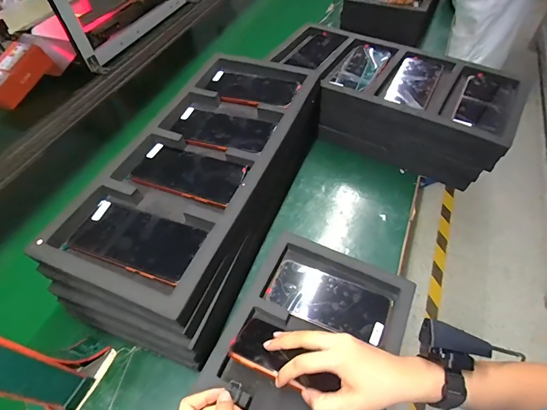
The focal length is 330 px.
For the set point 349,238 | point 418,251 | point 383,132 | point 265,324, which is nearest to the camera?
point 265,324

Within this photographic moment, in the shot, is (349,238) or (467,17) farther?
(467,17)

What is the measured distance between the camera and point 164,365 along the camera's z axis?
0.458 meters

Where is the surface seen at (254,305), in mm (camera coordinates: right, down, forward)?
(-28, 146, 480)

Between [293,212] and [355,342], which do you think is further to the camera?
[293,212]

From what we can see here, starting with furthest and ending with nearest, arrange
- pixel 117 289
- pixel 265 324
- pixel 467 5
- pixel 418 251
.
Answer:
pixel 418 251 > pixel 467 5 > pixel 265 324 > pixel 117 289

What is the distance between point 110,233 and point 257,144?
24.2 centimetres

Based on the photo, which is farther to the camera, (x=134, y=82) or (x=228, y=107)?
(x=134, y=82)

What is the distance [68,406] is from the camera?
416mm

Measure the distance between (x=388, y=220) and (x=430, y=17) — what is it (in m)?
0.915

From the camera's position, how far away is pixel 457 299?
4.284ft

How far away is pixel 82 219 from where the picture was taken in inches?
17.30

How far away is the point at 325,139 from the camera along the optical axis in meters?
0.724

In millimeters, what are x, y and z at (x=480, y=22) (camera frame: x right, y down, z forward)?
(672, -591, 1072)

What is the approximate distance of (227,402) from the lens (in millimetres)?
369

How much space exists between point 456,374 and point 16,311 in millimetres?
672

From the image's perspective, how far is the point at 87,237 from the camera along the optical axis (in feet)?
1.378

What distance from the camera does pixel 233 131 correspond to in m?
0.542

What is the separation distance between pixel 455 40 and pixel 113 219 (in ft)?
4.423

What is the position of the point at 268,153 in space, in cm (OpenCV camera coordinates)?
(-0.7, -7.5, 47.8)

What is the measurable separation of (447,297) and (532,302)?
29.5cm

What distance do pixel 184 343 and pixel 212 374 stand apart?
0.071m

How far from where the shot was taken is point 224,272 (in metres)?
0.429
